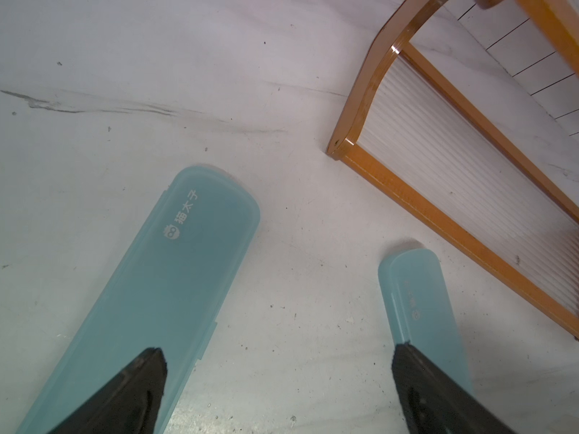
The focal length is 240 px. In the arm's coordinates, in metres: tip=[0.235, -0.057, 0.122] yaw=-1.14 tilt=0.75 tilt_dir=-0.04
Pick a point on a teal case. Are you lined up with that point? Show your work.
Teal case: pixel (159, 302)
Spot straight below the gripper: (220, 313)
Error right in the picture ≈ -0.042 m
Error up in the picture ≈ 0.009 m
Picture right, in the arm's axes = (cos(yaw), sin(yaw)) = (cos(-1.14), sin(-1.14)) = (0.418, -0.909)
Picture up, in the arm's axes = (-sin(yaw), cos(yaw)) = (0.909, 0.418)
Move = error right · picture right + error up · picture up = -0.042 · (0.418, -0.909) + 0.009 · (0.909, 0.418) = (-0.009, 0.042) m
Goal = tip + move = (0.235, -0.057) + (-0.009, 0.042) = (0.226, -0.015) m
Distance to move = √((-0.009)² + 0.042²) = 0.043 m
Lined up (within 0.02 m)? 0.043 ≥ 0.02, so no
